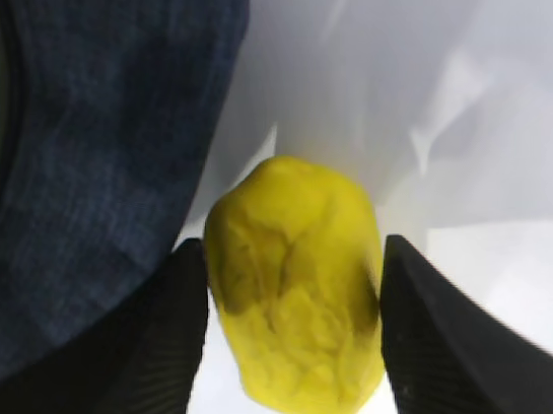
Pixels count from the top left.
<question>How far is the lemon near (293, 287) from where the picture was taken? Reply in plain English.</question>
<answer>Roughly 116 mm.</answer>
